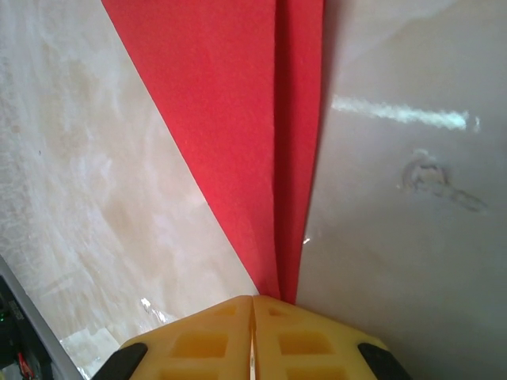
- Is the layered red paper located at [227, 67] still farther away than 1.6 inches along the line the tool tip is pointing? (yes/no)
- No.
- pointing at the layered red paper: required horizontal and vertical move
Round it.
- It needs 0 inches left and 3 inches up.
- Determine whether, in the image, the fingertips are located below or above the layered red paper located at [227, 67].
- In the image, the fingertips are below the layered red paper located at [227, 67].
